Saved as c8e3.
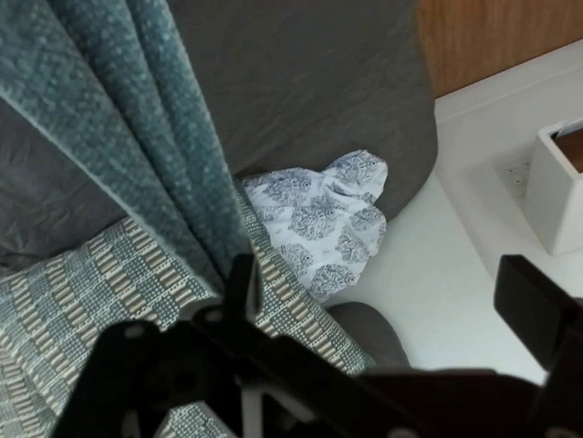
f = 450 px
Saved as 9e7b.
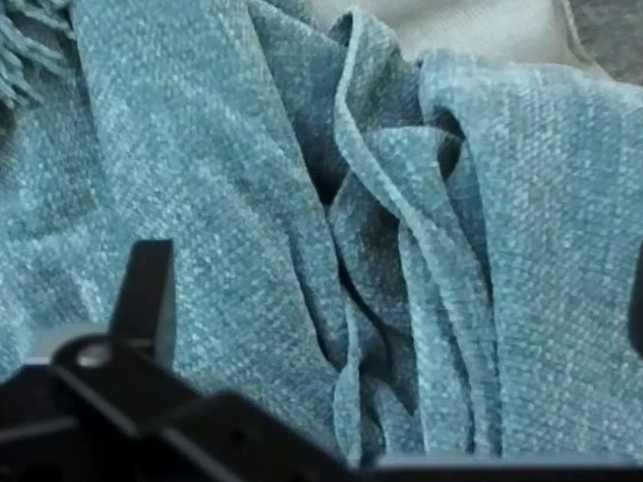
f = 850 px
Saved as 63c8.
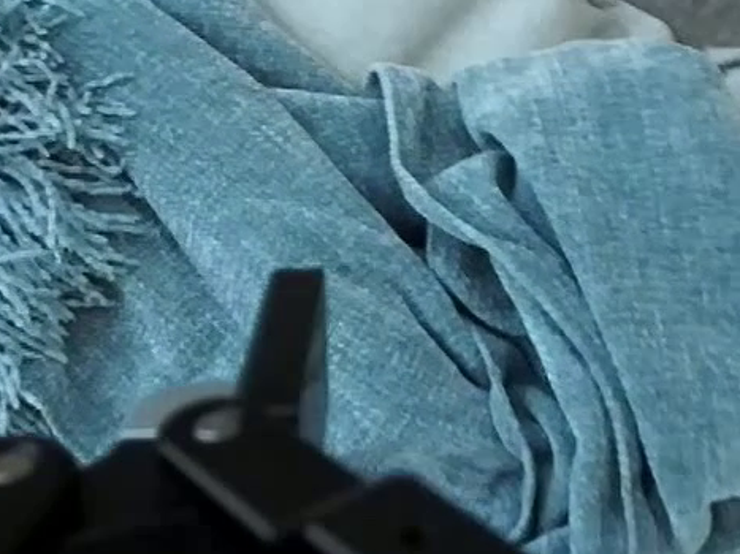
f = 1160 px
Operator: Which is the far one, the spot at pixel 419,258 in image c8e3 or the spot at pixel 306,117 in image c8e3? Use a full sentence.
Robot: Between the spot at pixel 419,258 in image c8e3 and the spot at pixel 306,117 in image c8e3, the more distant from the lens is the spot at pixel 419,258 in image c8e3.
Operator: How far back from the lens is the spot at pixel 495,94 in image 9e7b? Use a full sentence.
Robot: The spot at pixel 495,94 in image 9e7b is at a depth of 12.4in.
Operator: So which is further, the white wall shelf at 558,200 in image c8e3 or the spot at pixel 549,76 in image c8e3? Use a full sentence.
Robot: Of the two, the white wall shelf at 558,200 in image c8e3 and the spot at pixel 549,76 in image c8e3, the farther is the spot at pixel 549,76 in image c8e3.
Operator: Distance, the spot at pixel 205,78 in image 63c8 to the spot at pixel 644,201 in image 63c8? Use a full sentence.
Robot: The spot at pixel 205,78 in image 63c8 and the spot at pixel 644,201 in image 63c8 are 7.3in apart.
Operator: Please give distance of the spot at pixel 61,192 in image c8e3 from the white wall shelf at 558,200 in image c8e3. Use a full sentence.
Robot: The actual distance between the spot at pixel 61,192 in image c8e3 and the white wall shelf at 558,200 in image c8e3 is close to 35.6in.
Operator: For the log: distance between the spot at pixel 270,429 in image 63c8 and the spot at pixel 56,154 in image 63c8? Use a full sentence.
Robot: The spot at pixel 270,429 in image 63c8 and the spot at pixel 56,154 in image 63c8 are 15.3in apart.
